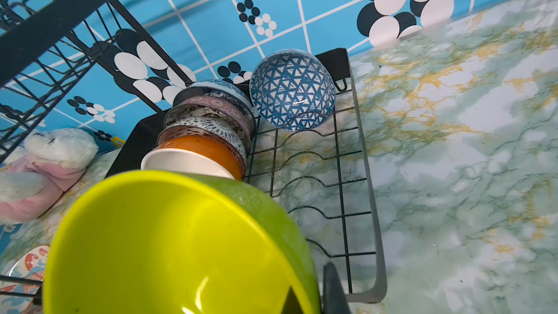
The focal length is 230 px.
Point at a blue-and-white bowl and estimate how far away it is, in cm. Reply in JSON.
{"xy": [292, 84], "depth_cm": 30.8}
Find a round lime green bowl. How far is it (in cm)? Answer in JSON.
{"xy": [180, 256], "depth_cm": 12.0}
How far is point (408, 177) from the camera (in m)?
0.261
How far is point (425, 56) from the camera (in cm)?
36.0
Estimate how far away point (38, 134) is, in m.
0.508
